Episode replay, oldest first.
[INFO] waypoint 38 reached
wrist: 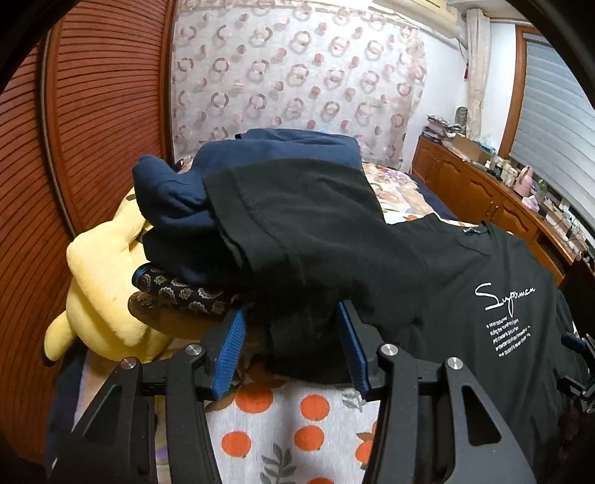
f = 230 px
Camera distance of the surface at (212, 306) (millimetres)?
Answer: Around 122 millimetres.
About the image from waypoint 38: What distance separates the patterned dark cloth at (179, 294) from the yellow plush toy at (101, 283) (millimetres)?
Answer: Around 211 millimetres.
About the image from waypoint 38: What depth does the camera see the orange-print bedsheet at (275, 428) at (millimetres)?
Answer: Around 117 millimetres.
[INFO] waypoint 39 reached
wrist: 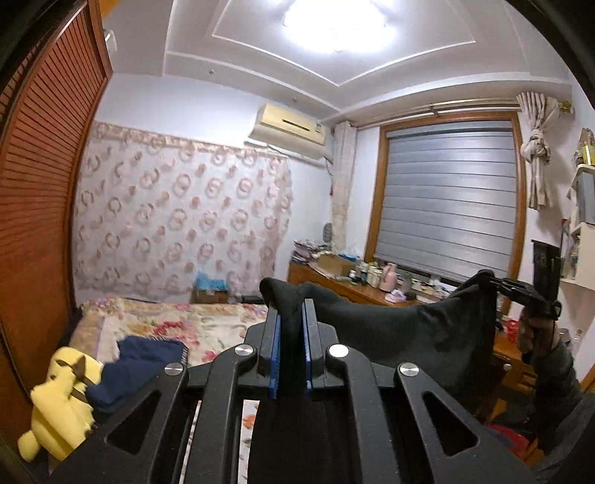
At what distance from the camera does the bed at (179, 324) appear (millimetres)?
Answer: Around 1155 millimetres.
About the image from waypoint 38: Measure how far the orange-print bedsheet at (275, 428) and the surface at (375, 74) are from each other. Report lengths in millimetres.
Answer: Around 2127 millimetres.
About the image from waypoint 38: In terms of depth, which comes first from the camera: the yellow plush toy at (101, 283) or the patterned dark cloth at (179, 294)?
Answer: The patterned dark cloth.
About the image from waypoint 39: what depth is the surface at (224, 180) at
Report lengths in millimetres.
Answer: Around 1981 millimetres.
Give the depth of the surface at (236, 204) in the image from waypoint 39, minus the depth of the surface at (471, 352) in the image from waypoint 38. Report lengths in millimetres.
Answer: 1930 millimetres.
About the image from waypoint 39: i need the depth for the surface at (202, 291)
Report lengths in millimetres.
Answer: Around 1890 millimetres.
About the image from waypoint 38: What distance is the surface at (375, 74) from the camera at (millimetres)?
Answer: Around 1384 millimetres.
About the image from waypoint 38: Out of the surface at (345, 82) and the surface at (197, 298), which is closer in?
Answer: The surface at (197, 298).
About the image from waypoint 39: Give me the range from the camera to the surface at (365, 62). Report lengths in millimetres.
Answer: Around 1276 millimetres.
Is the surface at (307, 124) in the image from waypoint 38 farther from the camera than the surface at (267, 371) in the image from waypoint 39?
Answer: Yes.
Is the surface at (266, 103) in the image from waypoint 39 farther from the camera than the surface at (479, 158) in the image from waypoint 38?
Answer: Yes.
